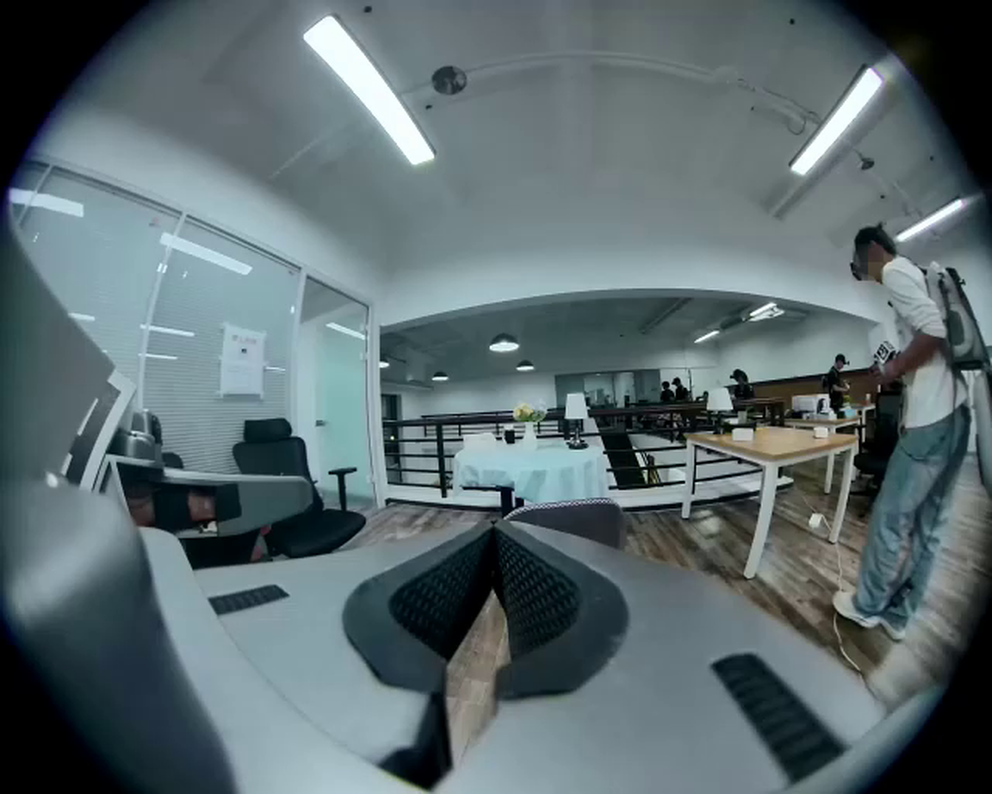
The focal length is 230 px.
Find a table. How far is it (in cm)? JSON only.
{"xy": [535, 464], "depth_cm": 120.4}
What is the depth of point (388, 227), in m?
2.542
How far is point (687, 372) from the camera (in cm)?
457.4
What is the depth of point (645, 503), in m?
1.909
